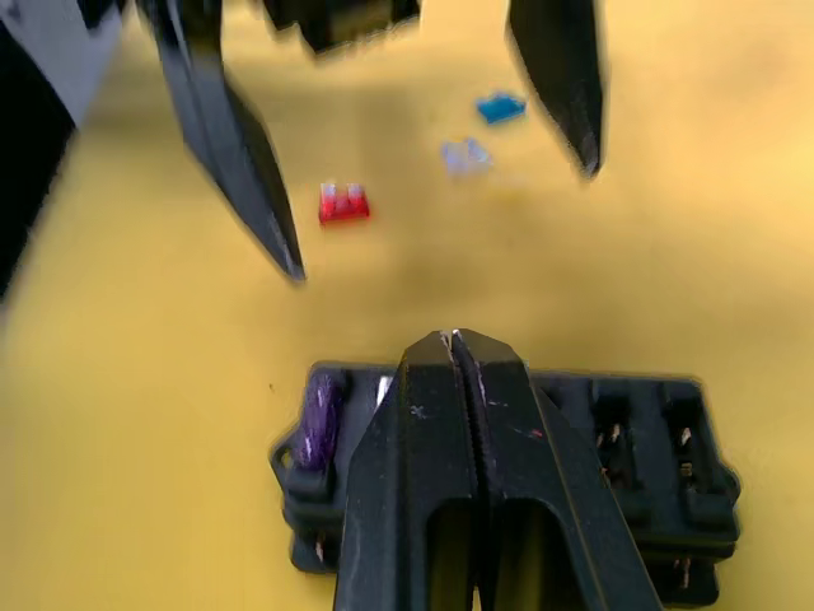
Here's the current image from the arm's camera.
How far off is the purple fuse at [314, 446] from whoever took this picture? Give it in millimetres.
About 104 mm from the camera.

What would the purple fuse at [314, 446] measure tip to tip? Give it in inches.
About 0.9 in, I think.

